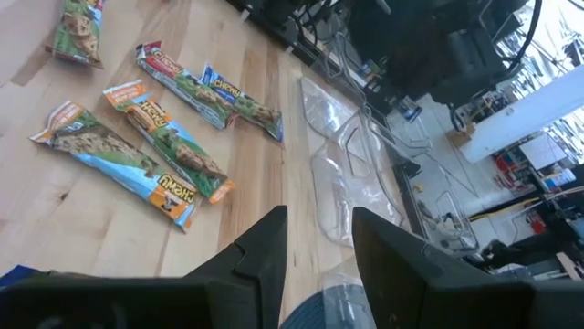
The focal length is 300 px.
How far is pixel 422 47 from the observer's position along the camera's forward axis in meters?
0.38

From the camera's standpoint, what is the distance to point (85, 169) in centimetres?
22.3

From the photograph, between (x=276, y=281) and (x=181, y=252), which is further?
(x=181, y=252)

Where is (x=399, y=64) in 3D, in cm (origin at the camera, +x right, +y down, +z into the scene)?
(15.3, -14.7, 42.3)

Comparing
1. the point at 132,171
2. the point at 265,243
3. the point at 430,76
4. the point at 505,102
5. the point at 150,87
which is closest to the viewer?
the point at 265,243

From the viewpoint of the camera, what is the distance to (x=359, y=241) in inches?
3.75

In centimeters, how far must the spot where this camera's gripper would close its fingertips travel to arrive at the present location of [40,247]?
18.5

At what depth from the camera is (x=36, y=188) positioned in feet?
0.64

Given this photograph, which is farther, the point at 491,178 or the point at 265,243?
the point at 491,178

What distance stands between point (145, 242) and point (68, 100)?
0.443 ft

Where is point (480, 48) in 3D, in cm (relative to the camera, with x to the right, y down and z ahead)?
(21.3, -13.4, 33.2)

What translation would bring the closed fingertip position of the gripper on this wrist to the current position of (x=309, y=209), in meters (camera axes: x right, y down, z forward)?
(0.012, 0.037, 0.279)

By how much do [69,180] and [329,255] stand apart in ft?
0.91

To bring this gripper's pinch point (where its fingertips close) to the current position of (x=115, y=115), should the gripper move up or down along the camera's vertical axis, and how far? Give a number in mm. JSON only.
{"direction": "up", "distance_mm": 65}

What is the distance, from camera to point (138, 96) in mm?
277

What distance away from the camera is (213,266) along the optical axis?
6.3 cm

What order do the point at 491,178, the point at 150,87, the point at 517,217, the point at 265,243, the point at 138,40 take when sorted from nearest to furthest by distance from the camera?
the point at 265,243 → the point at 150,87 → the point at 138,40 → the point at 517,217 → the point at 491,178

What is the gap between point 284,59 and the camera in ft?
1.88

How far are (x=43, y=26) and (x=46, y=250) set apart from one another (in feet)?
0.67

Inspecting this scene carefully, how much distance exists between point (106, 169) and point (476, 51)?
0.39 meters

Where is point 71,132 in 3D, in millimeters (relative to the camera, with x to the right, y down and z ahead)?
(-163, -25, 216)

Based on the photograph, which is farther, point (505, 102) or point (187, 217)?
point (505, 102)

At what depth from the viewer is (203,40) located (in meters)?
0.42

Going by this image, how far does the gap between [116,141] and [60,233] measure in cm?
7.7

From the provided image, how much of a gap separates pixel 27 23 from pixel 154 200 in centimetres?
19.1

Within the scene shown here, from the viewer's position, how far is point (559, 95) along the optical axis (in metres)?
3.64

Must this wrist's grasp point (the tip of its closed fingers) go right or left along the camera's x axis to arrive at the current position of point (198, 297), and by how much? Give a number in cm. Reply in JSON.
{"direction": "left", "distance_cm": 2.2}
